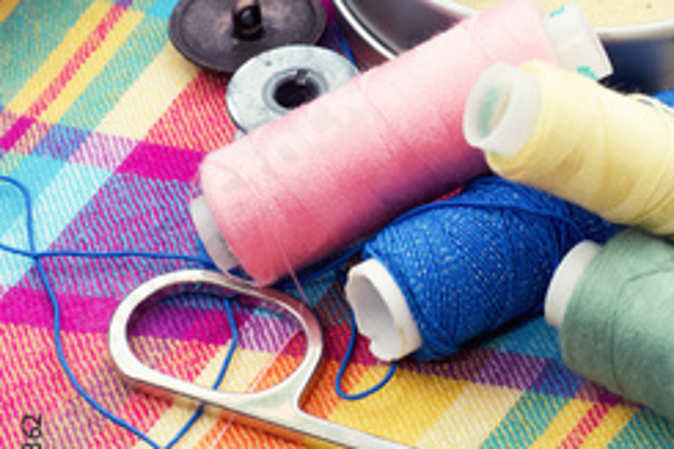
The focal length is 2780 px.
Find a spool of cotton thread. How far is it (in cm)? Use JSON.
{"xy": [372, 144], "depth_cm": 40.5}
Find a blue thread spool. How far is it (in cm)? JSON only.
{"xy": [474, 260], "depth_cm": 39.4}
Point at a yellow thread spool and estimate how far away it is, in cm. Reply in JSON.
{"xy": [664, 174], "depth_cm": 38.9}
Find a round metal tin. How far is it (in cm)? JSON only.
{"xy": [664, 48], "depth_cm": 41.6}
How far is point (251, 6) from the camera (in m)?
0.437
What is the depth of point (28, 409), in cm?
39.8
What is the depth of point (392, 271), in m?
0.394
